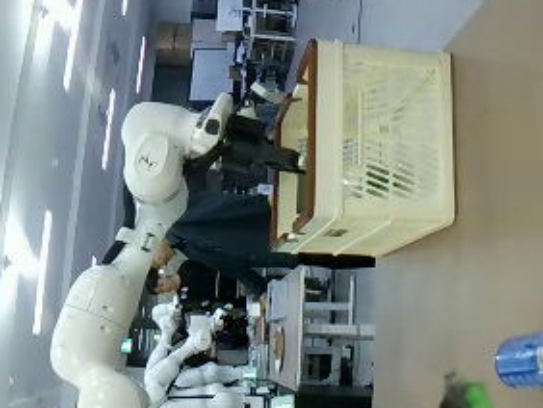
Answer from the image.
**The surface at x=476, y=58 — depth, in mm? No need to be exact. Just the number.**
874

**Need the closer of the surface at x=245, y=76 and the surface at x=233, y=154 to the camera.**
surface at x=233, y=154

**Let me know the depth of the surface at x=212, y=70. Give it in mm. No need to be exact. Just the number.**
5037

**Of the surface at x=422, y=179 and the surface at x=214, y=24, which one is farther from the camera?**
surface at x=214, y=24

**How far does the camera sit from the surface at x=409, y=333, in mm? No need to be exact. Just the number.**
1074

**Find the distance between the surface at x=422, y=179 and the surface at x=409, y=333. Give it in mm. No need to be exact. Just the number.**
285

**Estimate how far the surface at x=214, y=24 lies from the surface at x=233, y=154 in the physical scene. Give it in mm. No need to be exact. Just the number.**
4169

